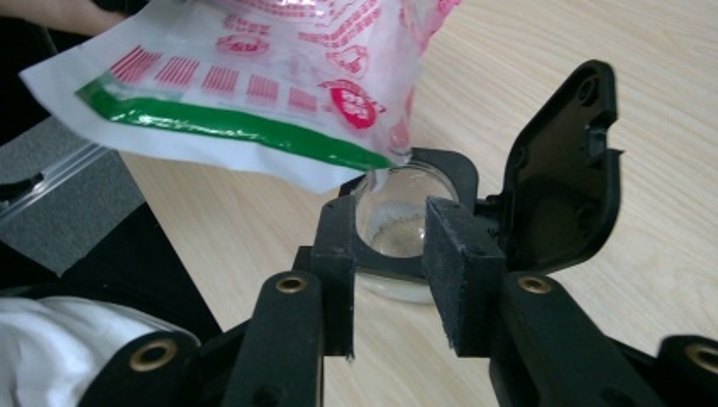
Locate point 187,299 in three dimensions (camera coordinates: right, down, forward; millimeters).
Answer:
(-173, 97, 371)

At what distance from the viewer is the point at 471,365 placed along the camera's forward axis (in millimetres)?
234

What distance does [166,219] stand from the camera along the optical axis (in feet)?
1.047

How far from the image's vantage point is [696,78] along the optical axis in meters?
0.289

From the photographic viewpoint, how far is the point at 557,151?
14.1 centimetres

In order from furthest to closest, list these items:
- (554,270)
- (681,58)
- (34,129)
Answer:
1. (34,129)
2. (681,58)
3. (554,270)

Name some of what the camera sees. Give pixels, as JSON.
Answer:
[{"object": "glass", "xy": [398, 224]}]

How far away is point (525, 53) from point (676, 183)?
0.516ft

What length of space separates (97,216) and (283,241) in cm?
106.3

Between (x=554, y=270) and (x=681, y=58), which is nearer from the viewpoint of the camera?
(x=554, y=270)

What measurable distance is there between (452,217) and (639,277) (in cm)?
21.9

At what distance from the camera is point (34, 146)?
1238mm

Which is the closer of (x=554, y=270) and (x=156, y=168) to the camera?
(x=554, y=270)

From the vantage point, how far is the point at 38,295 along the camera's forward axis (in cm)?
36.4

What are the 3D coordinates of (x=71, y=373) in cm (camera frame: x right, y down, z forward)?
(-21.5, 12.8, 27.5)

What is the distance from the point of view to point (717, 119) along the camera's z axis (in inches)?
10.74

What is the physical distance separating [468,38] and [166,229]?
323 mm

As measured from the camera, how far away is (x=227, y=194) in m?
0.319
